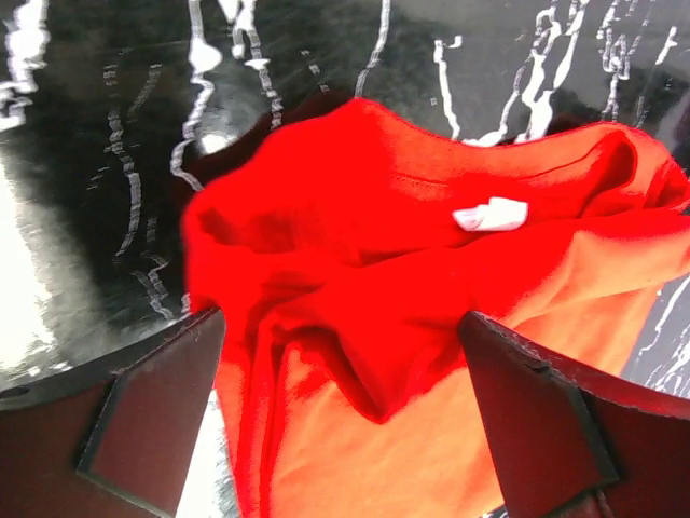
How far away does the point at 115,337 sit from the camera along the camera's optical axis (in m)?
0.139

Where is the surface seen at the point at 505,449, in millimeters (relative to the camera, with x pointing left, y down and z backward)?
(-42, 49, -110)

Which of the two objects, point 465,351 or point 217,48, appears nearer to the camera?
point 217,48

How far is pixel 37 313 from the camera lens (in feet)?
0.410

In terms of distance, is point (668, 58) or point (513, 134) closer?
point (513, 134)

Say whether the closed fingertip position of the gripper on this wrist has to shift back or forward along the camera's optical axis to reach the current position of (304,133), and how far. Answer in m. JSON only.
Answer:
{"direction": "back", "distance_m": 0.018}

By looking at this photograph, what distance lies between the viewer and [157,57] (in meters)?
0.110

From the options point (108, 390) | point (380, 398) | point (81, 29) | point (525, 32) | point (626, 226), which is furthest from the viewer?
point (626, 226)

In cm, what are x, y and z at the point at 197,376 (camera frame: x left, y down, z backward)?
(4.4, 3.3, -12.3)

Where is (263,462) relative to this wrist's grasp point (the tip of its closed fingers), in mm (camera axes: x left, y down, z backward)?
(30, 57, -11)

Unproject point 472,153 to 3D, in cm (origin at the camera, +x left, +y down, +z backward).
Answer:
(-4.8, -4.2, -15.9)

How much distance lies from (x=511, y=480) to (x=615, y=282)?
11.3 cm

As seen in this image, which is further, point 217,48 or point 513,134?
point 513,134

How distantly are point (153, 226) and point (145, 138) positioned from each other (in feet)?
0.087

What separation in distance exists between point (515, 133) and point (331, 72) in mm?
88

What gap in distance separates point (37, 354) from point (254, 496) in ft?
0.317

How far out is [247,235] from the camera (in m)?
0.134

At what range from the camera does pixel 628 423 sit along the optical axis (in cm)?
6.2

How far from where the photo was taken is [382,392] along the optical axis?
13.4cm

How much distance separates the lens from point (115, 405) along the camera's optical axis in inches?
3.14

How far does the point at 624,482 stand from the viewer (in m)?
0.064

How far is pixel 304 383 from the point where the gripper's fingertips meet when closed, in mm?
27

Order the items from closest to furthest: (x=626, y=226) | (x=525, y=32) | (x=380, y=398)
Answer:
(x=380, y=398) → (x=525, y=32) → (x=626, y=226)

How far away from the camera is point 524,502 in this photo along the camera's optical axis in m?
0.098

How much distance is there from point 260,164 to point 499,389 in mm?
95

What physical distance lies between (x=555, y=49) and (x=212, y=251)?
153 mm

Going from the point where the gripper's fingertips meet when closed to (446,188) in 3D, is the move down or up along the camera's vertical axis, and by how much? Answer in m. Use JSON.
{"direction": "up", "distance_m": 0.047}
